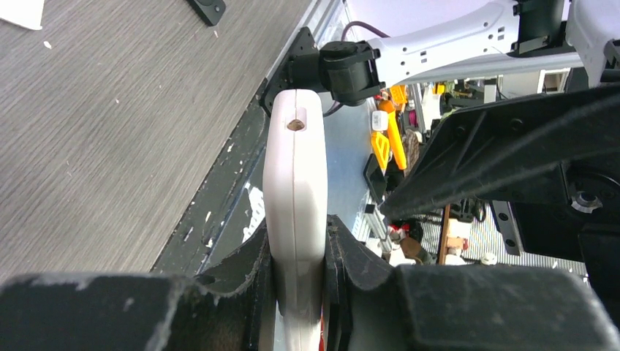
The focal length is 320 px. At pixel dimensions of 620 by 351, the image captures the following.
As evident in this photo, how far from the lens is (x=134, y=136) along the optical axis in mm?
305

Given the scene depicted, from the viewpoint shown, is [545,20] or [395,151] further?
[395,151]

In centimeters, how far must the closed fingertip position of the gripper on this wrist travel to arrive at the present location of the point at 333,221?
3.0

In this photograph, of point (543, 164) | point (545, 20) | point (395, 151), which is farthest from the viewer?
point (395, 151)

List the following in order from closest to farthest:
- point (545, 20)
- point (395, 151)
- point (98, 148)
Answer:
point (98, 148), point (545, 20), point (395, 151)

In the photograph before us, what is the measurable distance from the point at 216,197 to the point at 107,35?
0.20 m

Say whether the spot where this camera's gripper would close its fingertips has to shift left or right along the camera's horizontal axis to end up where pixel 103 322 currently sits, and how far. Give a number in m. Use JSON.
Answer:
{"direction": "left", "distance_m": 0.017}

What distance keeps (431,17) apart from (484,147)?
63.3 centimetres

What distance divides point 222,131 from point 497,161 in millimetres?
334

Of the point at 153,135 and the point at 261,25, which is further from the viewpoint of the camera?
the point at 261,25

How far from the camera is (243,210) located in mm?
440

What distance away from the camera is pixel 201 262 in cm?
38.2

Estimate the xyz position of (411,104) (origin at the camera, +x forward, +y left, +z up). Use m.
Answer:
(1.398, -0.453, 0.320)

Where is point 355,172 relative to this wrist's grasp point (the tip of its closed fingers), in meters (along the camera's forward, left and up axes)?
(0.652, -0.119, 0.029)

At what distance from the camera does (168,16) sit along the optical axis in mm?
331

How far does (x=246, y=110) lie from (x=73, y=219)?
0.25 metres

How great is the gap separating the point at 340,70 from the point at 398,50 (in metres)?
0.08

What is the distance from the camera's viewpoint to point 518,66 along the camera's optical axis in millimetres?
687

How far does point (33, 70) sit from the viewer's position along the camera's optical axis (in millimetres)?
235

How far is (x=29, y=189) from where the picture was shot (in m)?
0.24

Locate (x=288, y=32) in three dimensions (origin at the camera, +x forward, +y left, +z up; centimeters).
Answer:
(52.6, 3.6, 24.1)

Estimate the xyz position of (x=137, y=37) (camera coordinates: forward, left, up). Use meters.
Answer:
(0.302, 0.167, 0.134)

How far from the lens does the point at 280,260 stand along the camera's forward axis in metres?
0.09

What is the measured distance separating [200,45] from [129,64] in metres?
0.10

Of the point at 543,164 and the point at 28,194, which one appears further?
the point at 28,194

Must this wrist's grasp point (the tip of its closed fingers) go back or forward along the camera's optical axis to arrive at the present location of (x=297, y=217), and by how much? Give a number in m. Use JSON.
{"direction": "back", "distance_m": 0.068}

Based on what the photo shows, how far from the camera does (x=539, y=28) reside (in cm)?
41.8
